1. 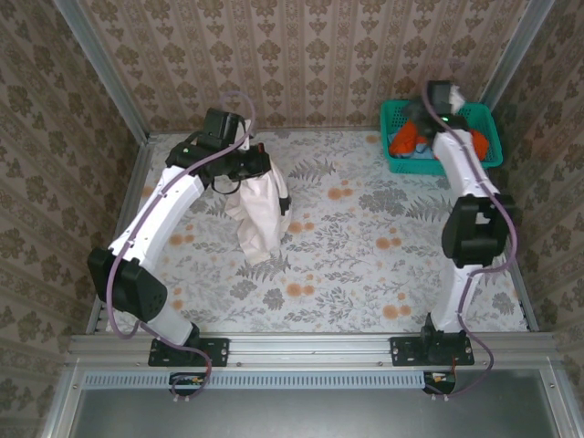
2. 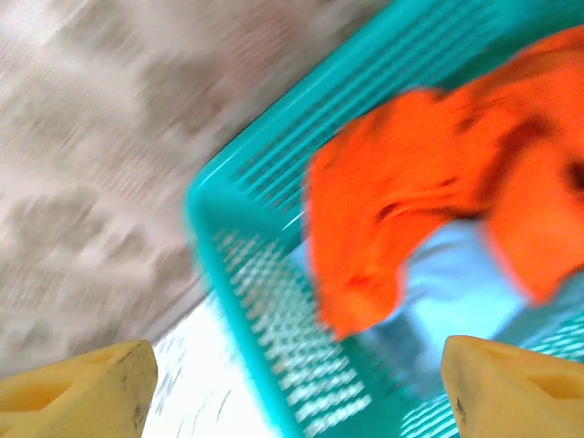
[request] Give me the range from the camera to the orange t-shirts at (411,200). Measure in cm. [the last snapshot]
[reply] 25.4cm
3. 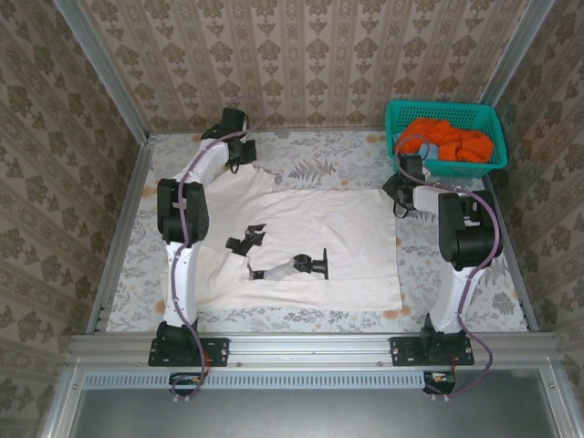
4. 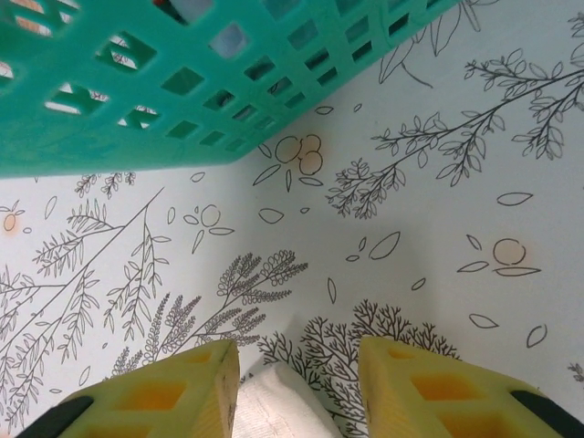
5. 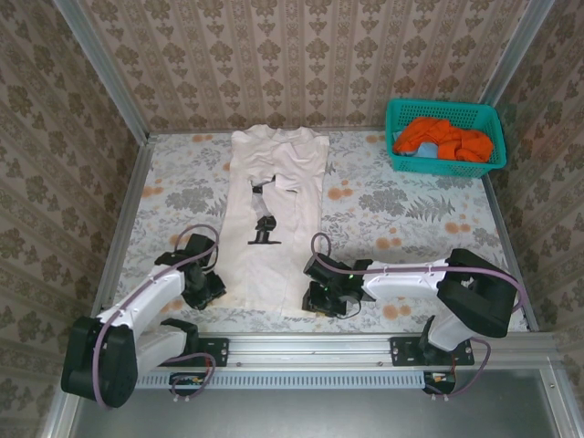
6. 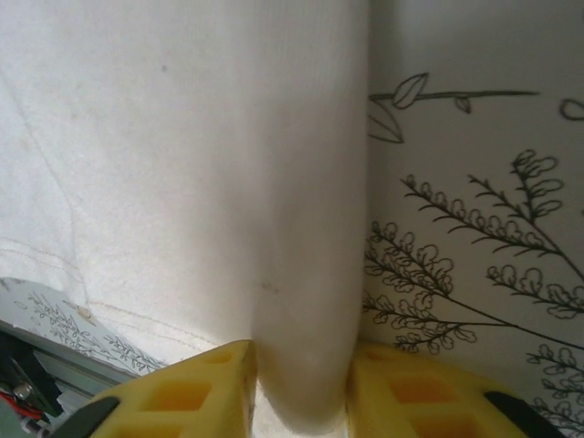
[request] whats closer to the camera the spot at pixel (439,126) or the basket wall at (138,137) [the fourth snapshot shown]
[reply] The basket wall at (138,137)
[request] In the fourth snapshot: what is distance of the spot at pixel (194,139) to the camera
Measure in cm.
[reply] 9.2cm
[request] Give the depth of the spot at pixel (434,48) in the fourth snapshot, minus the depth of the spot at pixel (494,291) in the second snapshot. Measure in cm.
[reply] -10.1cm
